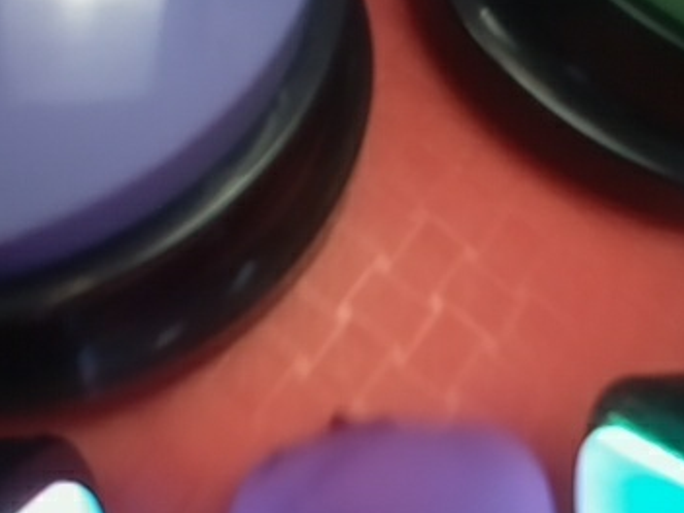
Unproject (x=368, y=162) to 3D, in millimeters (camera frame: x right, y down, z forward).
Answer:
(4, -15, 99)

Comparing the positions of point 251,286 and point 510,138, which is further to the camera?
point 510,138

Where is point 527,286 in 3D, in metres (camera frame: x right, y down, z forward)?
(0.028, 0.005, 0.096)

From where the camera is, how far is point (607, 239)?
10.1 cm

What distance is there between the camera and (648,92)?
0.087 metres

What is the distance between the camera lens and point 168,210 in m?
0.069

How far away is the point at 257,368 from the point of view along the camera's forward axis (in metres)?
0.087

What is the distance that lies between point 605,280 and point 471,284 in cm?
2.2

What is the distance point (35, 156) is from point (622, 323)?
0.083 metres

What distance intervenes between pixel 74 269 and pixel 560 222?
0.071 metres

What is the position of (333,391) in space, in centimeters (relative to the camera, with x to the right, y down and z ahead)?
(-0.1, 1.8, 8.8)

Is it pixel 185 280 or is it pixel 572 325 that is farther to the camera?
pixel 572 325

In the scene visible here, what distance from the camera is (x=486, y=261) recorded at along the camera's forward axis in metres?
0.097

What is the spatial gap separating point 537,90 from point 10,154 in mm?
68

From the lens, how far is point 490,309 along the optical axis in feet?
0.311

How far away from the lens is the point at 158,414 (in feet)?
0.274

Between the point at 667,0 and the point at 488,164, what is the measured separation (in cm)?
3.4

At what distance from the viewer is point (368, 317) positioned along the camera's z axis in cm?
9.2

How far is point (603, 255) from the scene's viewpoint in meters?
0.100

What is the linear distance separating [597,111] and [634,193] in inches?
0.83
